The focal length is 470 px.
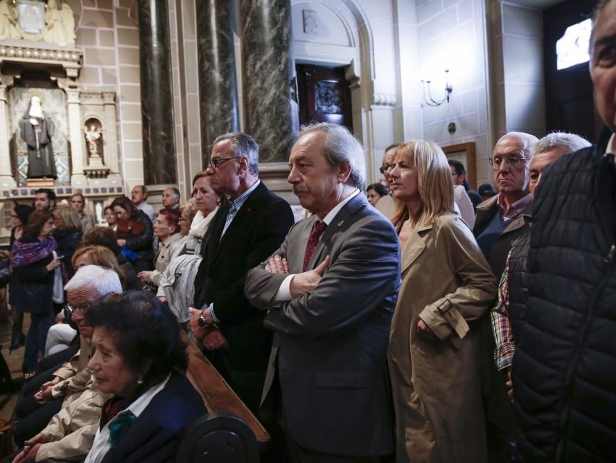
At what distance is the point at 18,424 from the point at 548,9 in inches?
298

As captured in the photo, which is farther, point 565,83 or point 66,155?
point 66,155

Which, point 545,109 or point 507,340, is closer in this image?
point 507,340

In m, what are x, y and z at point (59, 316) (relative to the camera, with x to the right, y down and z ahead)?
(-2.04, 0.69, 3.90)

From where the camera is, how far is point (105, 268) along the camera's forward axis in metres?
2.84

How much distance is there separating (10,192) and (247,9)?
22.2 feet

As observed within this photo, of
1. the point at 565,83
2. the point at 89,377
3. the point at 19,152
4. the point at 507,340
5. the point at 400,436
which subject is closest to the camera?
the point at 507,340

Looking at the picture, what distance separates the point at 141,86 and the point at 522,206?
7.68 m

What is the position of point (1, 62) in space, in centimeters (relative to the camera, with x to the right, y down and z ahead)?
(-573, -315, 891)

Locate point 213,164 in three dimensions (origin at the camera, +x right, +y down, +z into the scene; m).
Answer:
(-0.52, -0.37, 2.60)

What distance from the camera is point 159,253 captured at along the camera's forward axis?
424 centimetres

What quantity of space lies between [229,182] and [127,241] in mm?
2998

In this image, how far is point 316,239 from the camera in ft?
6.32

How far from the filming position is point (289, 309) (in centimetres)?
167

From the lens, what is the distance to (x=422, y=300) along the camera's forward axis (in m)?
1.97

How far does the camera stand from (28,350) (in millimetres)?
4670

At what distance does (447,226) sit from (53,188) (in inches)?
365

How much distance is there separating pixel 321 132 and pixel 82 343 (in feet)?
5.85

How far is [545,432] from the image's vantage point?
949mm

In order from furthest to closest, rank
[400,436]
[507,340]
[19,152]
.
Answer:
[19,152]
[400,436]
[507,340]

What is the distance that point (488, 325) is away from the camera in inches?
78.6

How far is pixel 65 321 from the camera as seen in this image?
3584mm

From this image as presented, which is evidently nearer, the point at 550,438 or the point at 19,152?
the point at 550,438
